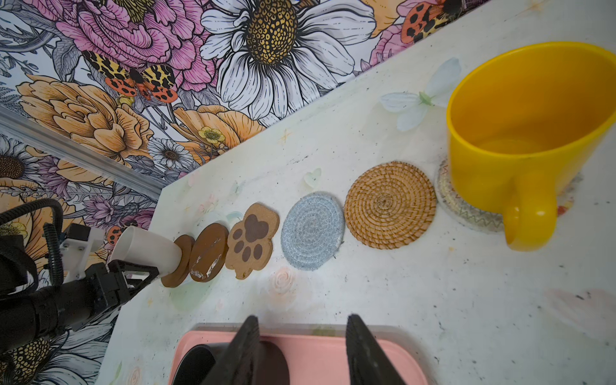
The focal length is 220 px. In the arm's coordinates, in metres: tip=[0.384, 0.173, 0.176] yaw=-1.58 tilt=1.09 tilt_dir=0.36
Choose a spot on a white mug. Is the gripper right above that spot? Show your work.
White mug: at (147, 249)
Spot straight below the gripper: (393, 329)
Offset right in the image ≈ -0.401 m
Offset up in the image ≈ 0.126 m
Image right, in the arm's axes = (cos(yaw), sin(yaw)) = (cos(-1.58), sin(-1.58)) = (-0.009, -1.000)
Image up, in the arm's axes = (-sin(yaw), cos(yaw)) = (1.000, -0.009)
Move = offset right × image right + offset up × image up = -0.401 × (-0.009, -1.000) + 0.126 × (1.000, -0.009) = (0.130, 0.400) m
Target = tip + move = (0.384, 0.173) + (0.130, 0.400) = (0.514, 0.573) m
Length of the move = √(0.130² + 0.400²) = 0.421 m
Lined up (within 0.02 m)? 0.421 ≥ 0.02, so no
